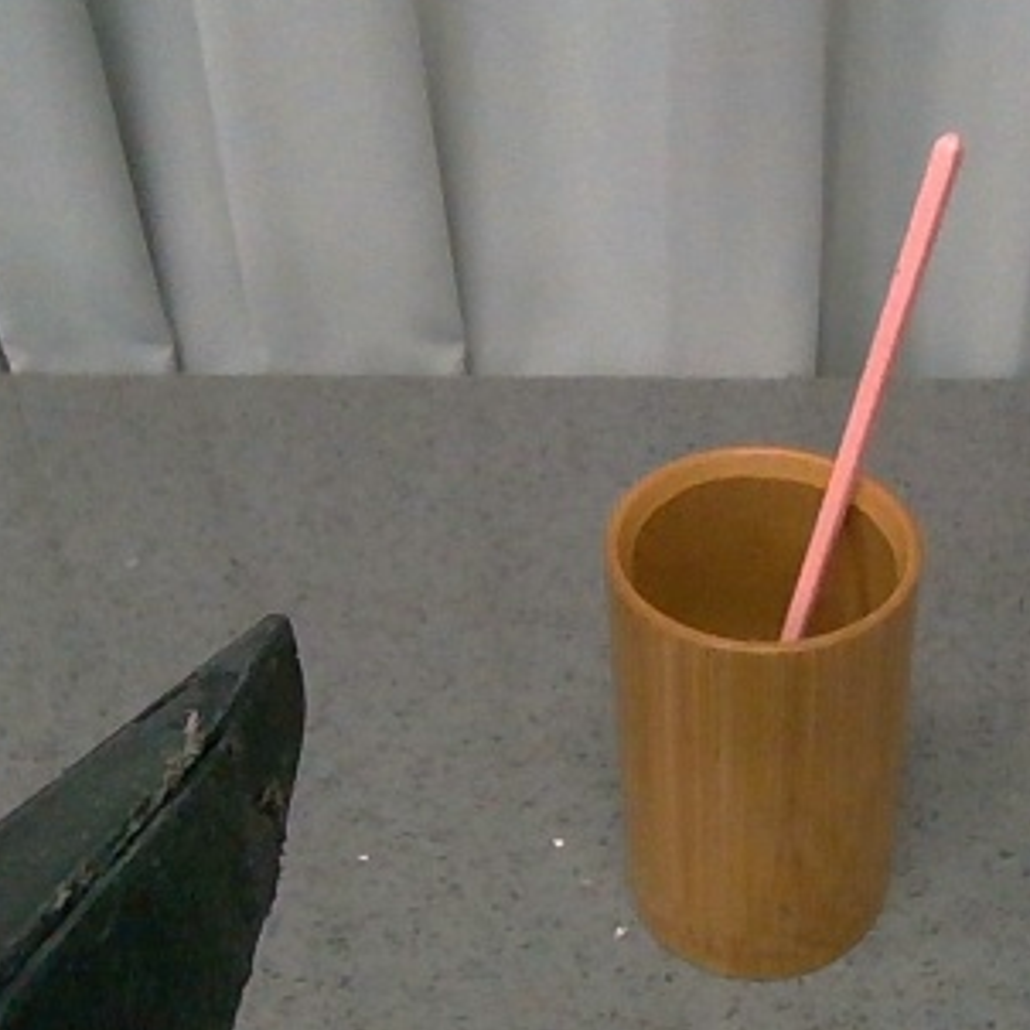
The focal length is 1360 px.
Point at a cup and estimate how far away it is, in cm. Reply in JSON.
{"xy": [762, 741], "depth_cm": 33.6}
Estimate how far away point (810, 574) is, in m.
0.366
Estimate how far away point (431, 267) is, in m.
0.640
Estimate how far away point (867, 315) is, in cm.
69.0
